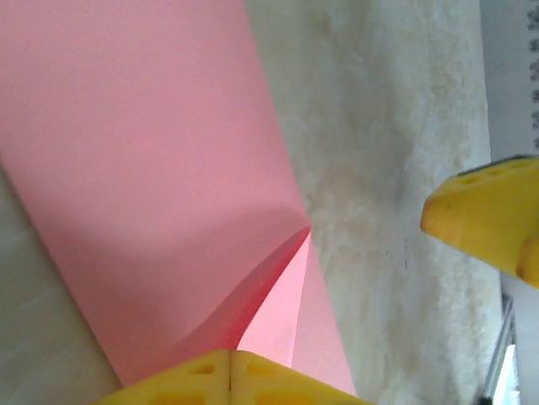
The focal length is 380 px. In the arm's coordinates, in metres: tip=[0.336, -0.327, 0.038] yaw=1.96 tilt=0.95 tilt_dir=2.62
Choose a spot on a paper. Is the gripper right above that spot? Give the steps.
Paper: pixel (125, 114)
Going straight down, the gripper lands at: (176, 356)
Gap right in the image ≈ -0.019 m
Gap up in the image ≈ 0.065 m
Image right, in the arm's axes = (cos(yaw), sin(yaw)) = (cos(1.96), sin(1.96)) = (-0.379, 0.925)
Image up, in the arm's axes = (-sin(yaw), cos(yaw)) = (-0.925, -0.379)
Move = gap right × image right + gap up × image up = -0.019 × (-0.379, 0.925) + 0.065 × (-0.925, -0.379) = (-0.053, -0.042) m
Goal = tip + move = (0.336, -0.327) + (-0.053, -0.042) = (0.283, -0.369) m
Length of the move = √((-0.053)² + (-0.042)²) = 0.068 m
Lined up (within 0.02 m)? 0.068 ≥ 0.02, so no
